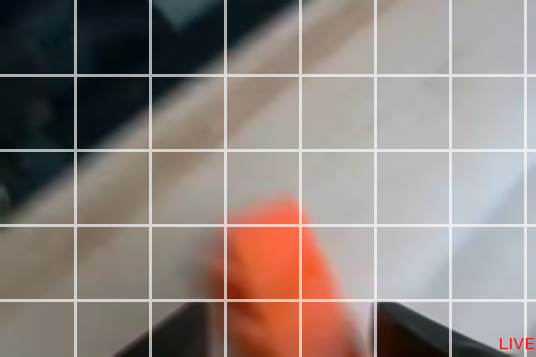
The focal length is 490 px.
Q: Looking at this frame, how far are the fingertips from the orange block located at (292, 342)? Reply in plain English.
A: I estimate 0.9cm.
